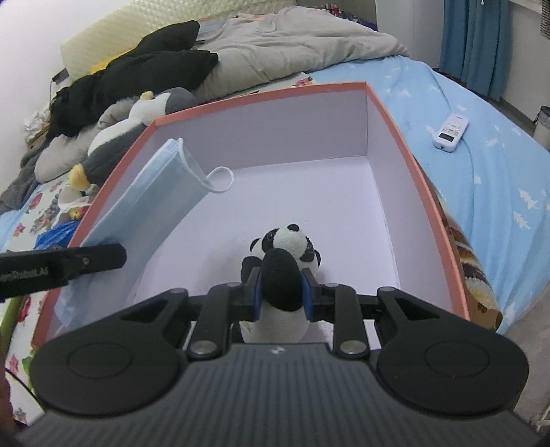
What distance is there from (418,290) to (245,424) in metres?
0.17

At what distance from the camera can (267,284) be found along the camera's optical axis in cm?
13.8

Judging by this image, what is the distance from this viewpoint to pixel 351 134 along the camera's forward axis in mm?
325

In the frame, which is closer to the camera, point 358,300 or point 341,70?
point 358,300

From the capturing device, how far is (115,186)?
0.25m

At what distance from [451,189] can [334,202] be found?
164 millimetres

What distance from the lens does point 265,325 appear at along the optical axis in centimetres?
13.9

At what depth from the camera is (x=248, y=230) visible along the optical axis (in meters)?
0.30

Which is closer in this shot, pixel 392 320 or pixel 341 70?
pixel 392 320

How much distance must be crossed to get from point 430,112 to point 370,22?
4.947 ft

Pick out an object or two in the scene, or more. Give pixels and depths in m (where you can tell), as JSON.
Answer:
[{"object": "white remote", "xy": [450, 132], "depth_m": 0.343}, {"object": "mask", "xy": [158, 193], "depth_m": 0.182}, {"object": "small panda plush", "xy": [285, 248]}]

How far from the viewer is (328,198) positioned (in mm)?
313

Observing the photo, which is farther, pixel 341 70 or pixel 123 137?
pixel 341 70

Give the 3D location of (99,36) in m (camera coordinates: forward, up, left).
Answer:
(1.148, 1.290, 1.296)

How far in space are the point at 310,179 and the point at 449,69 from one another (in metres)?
2.19

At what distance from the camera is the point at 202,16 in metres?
1.32

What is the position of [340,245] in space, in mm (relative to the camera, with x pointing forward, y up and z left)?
(265, -33, -66)

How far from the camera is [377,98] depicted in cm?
23.8
